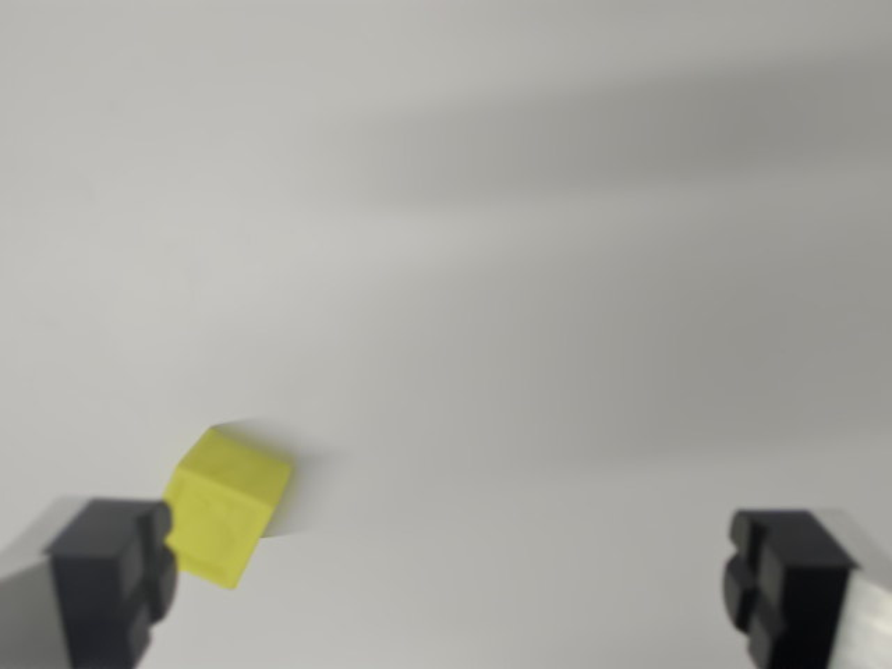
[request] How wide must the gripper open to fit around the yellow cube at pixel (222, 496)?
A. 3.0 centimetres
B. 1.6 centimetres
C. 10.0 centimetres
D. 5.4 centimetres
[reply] D
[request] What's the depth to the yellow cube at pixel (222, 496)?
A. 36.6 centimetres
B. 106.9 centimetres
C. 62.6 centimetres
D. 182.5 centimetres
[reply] A
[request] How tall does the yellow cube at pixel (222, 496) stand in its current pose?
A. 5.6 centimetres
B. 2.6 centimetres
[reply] A
